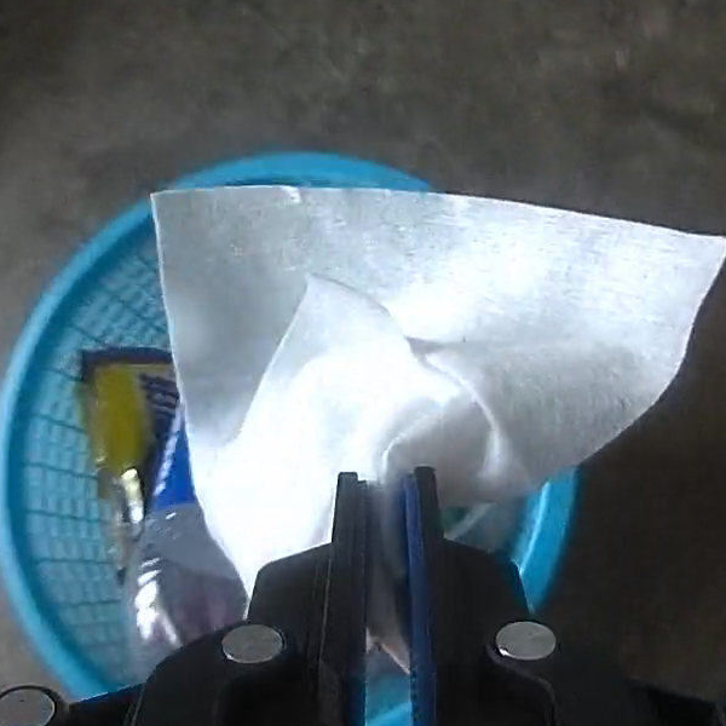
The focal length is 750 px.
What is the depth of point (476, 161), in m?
0.54
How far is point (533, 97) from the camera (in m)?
0.55
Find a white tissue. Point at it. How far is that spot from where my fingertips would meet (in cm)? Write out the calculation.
Where the fingertips would meet: at (398, 524), depth ≈ 12.9 cm
White tissue: at (441, 309), depth ≈ 15.5 cm
Forward = object depth − fingertip depth = 15.5 − 12.9 = 2.6 cm
Right of the fingertips ≈ 0.9 cm
Down from the fingertips ≈ -3.9 cm
Total distance = √(forward² + right² + down²) = √(2.6² + 0.9² + (-3.9)²) = 4.8 cm
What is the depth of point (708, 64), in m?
0.53
